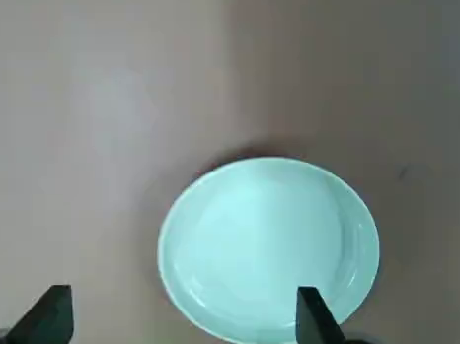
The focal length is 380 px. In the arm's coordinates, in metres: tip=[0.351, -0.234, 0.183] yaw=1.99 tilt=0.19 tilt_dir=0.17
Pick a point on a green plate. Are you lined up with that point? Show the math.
Green plate: pixel (268, 249)
Where the gripper would land: (211, 160)
Offset right in the image ~ 0.053 m
Offset up in the image ~ -0.086 m
Image right, in the arm's axes = (cos(yaw), sin(yaw)) = (cos(1.99), sin(1.99)) = (-0.407, 0.913)
Image up, in the arm's axes = (-sin(yaw), cos(yaw)) = (-0.913, -0.407)
Move = offset right * image right + offset up * image up = 0.053 * (-0.407, 0.913) + (-0.086) * (-0.913, -0.407) = (0.057, 0.083) m
New position = tip + move = (0.351, -0.234) + (0.057, 0.083) = (0.408, -0.151) m
Distance to move = sqrt(0.057**2 + 0.083**2) = 0.101 m
Lined up (within 0.02 m)? 0.101 >= 0.02, so no
